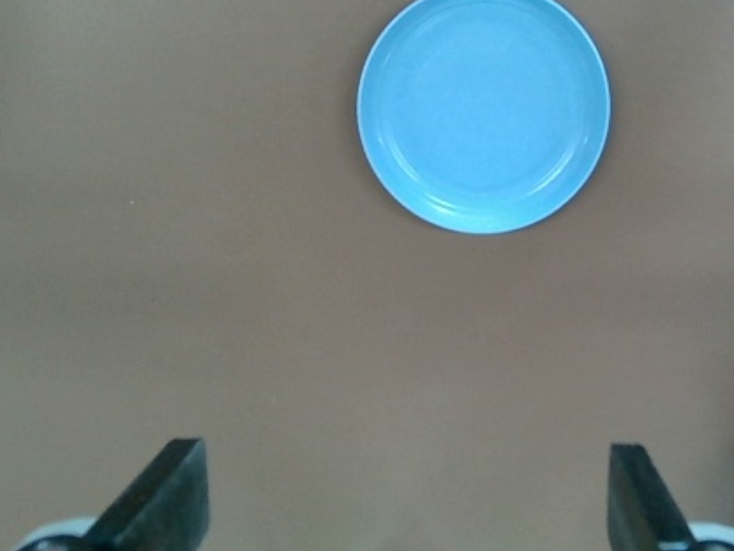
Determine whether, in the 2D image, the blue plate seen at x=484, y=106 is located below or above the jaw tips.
above
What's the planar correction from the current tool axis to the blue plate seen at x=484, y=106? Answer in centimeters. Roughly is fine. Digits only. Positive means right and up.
[3, 10]
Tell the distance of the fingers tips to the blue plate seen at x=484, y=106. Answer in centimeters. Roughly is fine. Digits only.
42
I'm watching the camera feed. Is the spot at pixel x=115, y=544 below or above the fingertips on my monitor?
below
